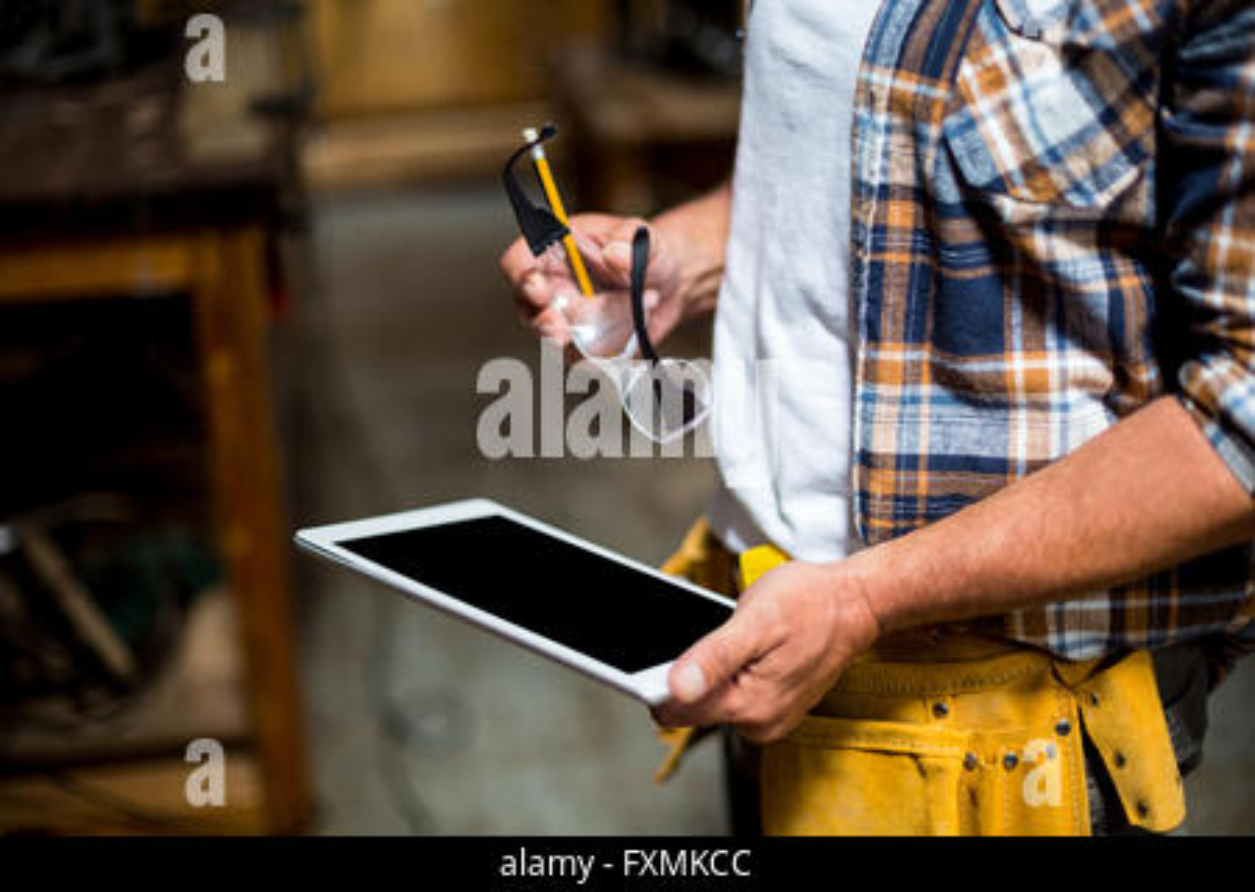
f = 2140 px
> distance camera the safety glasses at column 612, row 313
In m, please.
Approximately 1.12 metres.
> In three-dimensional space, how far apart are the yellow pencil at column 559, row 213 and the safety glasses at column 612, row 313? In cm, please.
About 8 centimetres.
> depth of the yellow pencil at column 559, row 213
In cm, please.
The depth is 107 centimetres.
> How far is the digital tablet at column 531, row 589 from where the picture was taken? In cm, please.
Approximately 103 centimetres.
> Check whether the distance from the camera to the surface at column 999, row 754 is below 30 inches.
Nope
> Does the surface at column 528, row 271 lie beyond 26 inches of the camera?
Yep
